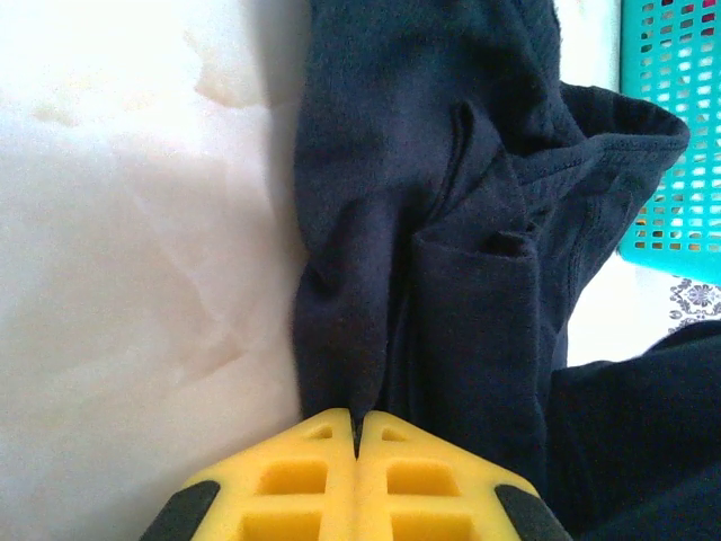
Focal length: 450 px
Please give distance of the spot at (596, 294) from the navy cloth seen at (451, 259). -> 312 mm
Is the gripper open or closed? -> The gripper looks closed, with its yellow fingertips together.
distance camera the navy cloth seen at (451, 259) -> 93 mm
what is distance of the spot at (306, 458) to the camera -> 72 mm
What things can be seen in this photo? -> Dark fabric, a pale surface, a teal basket with holes, a bit of floral pattern and a yellow gripper are in view.
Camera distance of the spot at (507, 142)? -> 120 mm
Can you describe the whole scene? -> Dark navy or black fabric lies bunched and folded on a pale, cream-white surface. A teal plastic basket with rows of holes is at the upper right, near a bit of dark floral pattern on white. The yellow fingers of a gripper reach in from the bottom edge.
